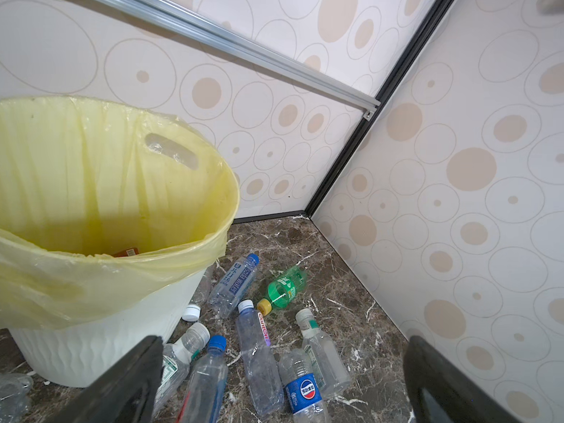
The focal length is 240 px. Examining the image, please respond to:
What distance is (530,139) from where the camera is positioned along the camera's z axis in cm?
54.8

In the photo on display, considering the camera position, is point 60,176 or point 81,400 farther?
point 60,176

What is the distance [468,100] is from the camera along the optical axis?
62.4cm

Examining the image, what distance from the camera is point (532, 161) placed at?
549 millimetres

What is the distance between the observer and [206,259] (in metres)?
0.26

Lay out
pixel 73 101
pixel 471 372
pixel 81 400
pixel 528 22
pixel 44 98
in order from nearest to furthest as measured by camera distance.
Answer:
pixel 81 400 → pixel 44 98 → pixel 73 101 → pixel 528 22 → pixel 471 372

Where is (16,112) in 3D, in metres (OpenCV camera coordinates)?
(-0.286, -0.100, 0.263)

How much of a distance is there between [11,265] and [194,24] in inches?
13.77

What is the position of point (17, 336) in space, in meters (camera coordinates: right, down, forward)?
(-0.290, 0.128, 0.268)

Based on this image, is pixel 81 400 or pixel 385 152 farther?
pixel 385 152

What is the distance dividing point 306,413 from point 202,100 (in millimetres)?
564

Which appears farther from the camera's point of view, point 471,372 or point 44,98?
point 471,372

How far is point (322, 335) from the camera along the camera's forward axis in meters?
0.53

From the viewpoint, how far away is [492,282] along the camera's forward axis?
618 mm

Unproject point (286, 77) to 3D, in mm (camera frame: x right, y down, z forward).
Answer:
(11, -281, 545)

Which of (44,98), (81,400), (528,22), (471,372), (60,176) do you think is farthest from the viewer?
(471,372)

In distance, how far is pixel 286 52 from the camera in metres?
0.50

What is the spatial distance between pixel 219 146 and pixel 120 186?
0.23 meters

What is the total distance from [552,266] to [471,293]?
17.2 centimetres

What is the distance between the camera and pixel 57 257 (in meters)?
0.17

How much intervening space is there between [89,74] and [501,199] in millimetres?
869

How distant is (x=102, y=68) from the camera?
36.0cm

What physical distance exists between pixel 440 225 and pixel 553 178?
0.24m
